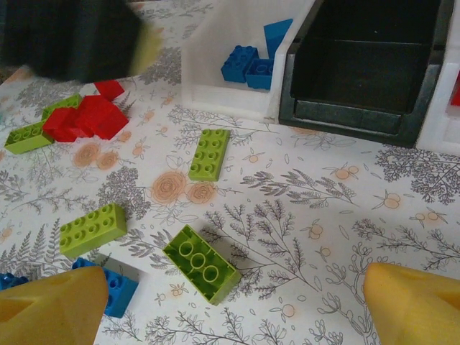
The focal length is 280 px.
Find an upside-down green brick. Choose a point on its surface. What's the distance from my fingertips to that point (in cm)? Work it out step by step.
Where the fingertips would meet: pixel (235, 279), depth ≈ 9.3 cm
Upside-down green brick: pixel (201, 264), depth ≈ 24.1 cm
Ahead = object depth − fingertip depth = 24.1 − 9.3 = 14.8 cm
Right of the fingertips ≈ -2.7 cm
Down from the fingertips ≈ 4.3 cm
Distance = √(ahead² + right² + down²) = √(14.8² + (-2.7)² + 4.3²) = 15.6 cm
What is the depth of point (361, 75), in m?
0.316
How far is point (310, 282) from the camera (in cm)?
22.0
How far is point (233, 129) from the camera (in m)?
0.330
